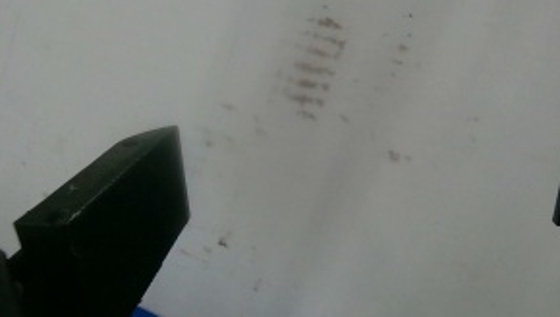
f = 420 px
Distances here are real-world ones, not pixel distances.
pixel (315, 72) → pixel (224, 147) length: 88 mm
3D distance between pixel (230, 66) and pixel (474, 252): 217 mm
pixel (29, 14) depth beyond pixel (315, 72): 55 mm
